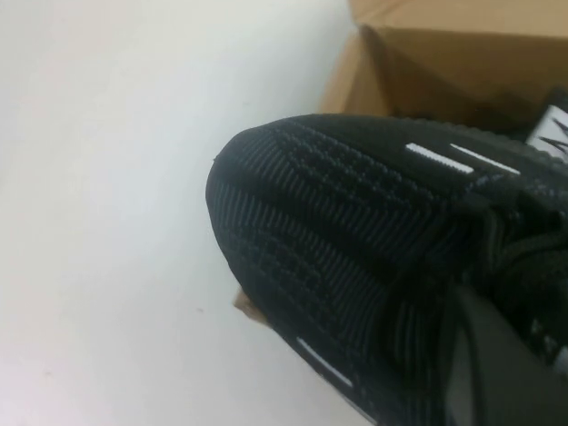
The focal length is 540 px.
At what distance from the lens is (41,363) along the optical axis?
544mm

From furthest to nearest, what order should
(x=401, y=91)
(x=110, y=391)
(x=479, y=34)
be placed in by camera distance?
(x=110, y=391)
(x=401, y=91)
(x=479, y=34)

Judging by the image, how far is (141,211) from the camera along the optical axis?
0.569 m

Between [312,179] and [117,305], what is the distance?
0.420m

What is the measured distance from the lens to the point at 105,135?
642 mm

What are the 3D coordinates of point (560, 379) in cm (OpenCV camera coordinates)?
(4.0, 2.4, 7.9)

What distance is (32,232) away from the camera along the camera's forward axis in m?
0.629

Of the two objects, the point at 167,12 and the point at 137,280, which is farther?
the point at 167,12

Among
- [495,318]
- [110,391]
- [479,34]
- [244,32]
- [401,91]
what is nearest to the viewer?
[495,318]

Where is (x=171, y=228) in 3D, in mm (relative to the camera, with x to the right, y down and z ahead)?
(-112, 15, 541)

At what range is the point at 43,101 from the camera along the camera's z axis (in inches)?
28.63

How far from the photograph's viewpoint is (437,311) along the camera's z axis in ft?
0.429

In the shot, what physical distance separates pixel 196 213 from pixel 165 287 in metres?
0.078

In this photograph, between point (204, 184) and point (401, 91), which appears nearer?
point (401, 91)

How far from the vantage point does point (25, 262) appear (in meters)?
0.614

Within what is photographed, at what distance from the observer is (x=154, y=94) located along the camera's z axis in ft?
2.090

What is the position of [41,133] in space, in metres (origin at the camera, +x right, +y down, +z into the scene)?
(-0.308, -0.101, 0.699)

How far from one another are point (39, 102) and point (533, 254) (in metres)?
0.736

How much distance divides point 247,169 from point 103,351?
1.326ft

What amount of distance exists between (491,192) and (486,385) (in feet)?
0.221

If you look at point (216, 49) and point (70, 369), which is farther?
point (216, 49)

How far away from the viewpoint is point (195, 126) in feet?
1.920

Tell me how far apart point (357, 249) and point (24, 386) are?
1.671 ft
